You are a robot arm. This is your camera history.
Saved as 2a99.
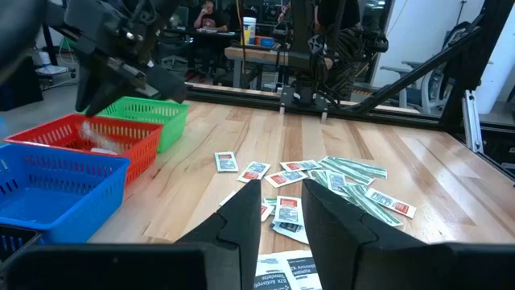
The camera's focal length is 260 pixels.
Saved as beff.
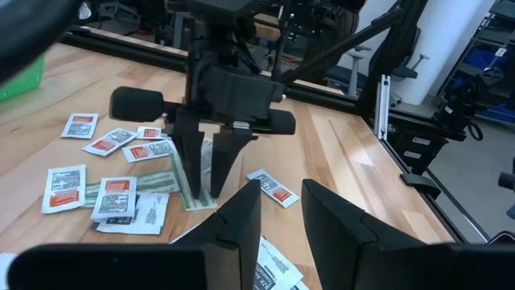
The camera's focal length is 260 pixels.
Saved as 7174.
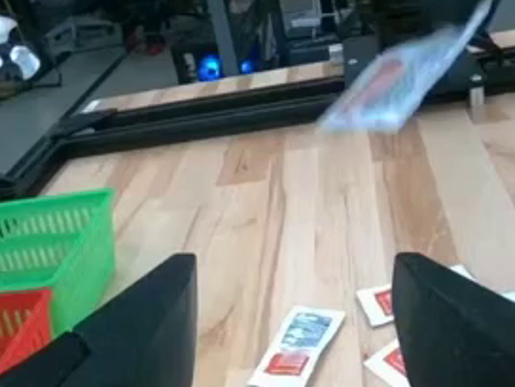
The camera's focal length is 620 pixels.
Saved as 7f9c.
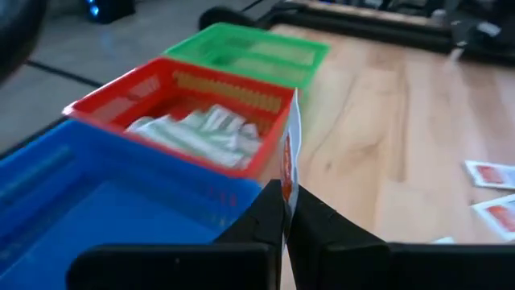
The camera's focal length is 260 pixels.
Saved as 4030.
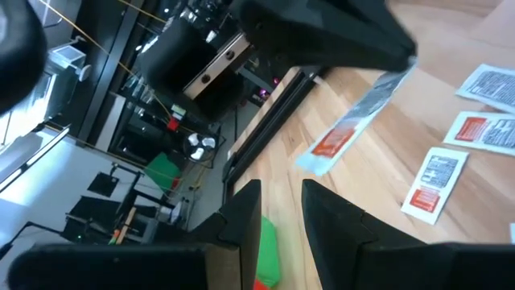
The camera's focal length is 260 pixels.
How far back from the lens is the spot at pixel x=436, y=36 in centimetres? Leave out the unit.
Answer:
28.7
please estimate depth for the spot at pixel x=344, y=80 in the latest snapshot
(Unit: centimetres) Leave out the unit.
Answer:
41.5
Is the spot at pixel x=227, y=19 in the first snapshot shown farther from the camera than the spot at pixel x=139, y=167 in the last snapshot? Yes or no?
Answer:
No.
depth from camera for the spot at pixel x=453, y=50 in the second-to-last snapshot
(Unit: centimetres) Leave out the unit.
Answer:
40.5
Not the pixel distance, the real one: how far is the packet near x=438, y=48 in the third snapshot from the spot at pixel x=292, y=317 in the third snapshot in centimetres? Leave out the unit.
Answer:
23.8
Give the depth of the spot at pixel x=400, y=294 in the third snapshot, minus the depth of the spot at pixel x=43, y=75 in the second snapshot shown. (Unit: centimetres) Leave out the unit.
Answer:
-31.8
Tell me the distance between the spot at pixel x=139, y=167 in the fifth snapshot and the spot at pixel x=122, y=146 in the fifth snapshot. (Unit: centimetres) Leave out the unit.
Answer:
46.0
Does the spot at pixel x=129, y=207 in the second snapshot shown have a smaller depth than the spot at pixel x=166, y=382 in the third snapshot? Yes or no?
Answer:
No.
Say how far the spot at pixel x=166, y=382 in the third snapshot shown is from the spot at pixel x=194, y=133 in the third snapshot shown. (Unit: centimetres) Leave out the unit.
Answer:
54.9
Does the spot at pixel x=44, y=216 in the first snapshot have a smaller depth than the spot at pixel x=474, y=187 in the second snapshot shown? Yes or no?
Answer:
Yes.
